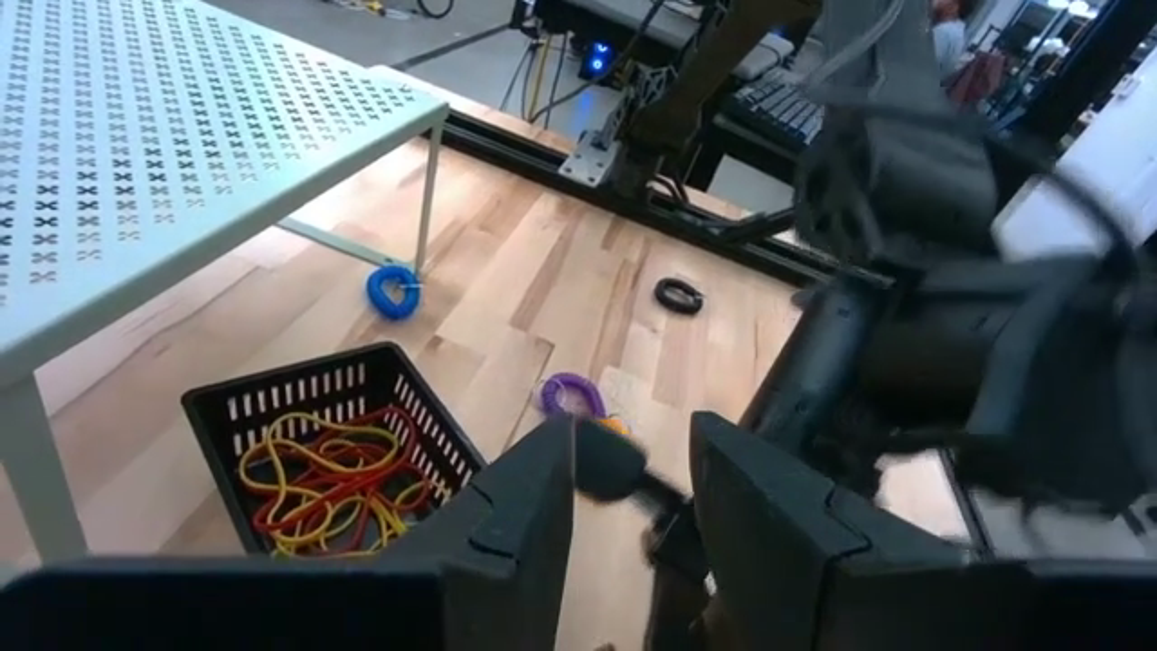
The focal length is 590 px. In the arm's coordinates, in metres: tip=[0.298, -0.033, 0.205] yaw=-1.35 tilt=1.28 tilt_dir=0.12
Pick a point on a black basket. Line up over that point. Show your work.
Black basket: pixel (364, 380)
Where the gripper would land: below the image
Offset right in the image ≈ -0.087 m
Offset up in the image ≈ 0.183 m
Image right, in the arm's axes = (cos(yaw), sin(yaw)) = (cos(-1.35), sin(-1.35)) = (0.219, -0.976)
Image up, in the arm's axes = (-sin(yaw), cos(yaw)) = (0.976, 0.219)
Move = offset right × image right + offset up × image up = -0.087 × (0.219, -0.976) + 0.183 × (0.976, 0.219) = (0.160, 0.125) m
Target = tip + move = (0.298, -0.033) + (0.160, 0.125) = (0.458, 0.092) m
Distance to move = √(0.160² + 0.125²) = 0.203 m
Lined up before the move (within 0.02 m)? 0.203 ≥ 0.02, so no
